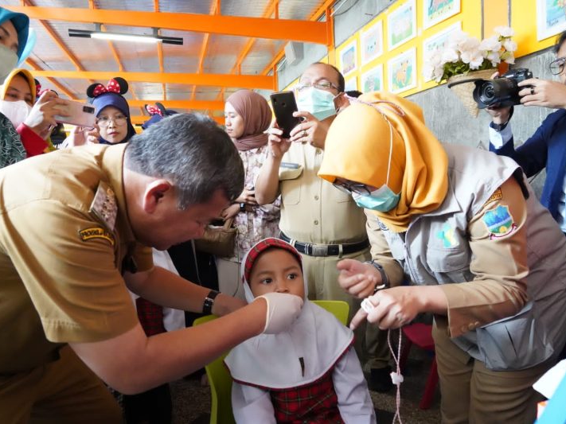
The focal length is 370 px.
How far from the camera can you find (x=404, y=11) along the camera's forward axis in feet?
11.9

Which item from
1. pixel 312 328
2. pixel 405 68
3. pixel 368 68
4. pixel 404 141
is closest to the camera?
pixel 404 141

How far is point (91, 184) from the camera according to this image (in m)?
0.92

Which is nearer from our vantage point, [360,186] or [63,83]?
[360,186]

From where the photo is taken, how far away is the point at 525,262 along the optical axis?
3.79ft

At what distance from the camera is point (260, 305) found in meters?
1.15

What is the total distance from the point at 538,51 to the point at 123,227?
2.63 m

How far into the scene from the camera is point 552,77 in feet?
7.42

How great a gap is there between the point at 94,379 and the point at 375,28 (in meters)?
4.34

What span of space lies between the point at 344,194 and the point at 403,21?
8.27 feet

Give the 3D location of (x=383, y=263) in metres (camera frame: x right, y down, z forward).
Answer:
(0.40, 0.21, 1.51)

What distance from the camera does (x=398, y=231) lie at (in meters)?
1.34

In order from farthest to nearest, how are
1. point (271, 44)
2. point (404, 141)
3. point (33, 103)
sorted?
point (271, 44), point (33, 103), point (404, 141)

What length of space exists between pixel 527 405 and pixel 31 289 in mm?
1579

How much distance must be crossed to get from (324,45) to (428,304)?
5.92m

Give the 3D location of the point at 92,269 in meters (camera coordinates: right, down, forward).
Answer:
(-0.43, 0.13, 0.83)

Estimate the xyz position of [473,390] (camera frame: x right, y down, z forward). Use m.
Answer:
(0.71, 0.67, 1.41)

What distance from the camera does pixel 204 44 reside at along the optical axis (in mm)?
8272

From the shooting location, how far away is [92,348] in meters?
0.82

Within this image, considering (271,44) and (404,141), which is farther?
(271,44)

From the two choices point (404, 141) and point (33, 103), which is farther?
point (33, 103)

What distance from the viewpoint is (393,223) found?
52.6 inches

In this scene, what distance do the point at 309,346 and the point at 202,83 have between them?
8.58m
